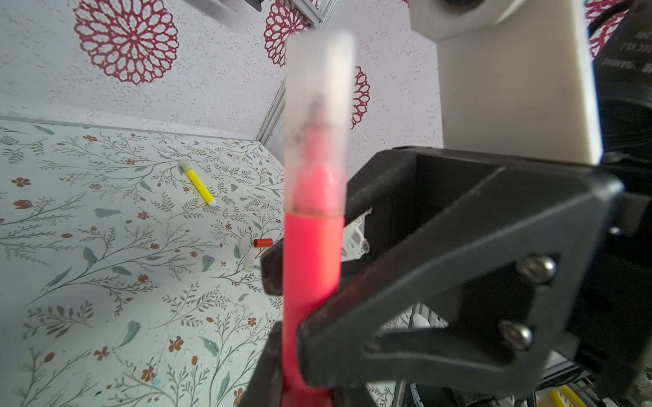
At what distance from the camera does the pen at (311, 275) appear? Answer in a sentence.
I'd estimate 58 millimetres.
At what distance from the camera does the surface at (416, 17) appear? Answer in a sentence.
I'd estimate 91 millimetres.
At what distance from the camera does the surface at (207, 51) appear? Answer in a sentence.
I'd estimate 538 millimetres.
At what distance from the camera does the surface at (226, 147) appear? Answer in a sentence.
I'd estimate 666 millimetres.
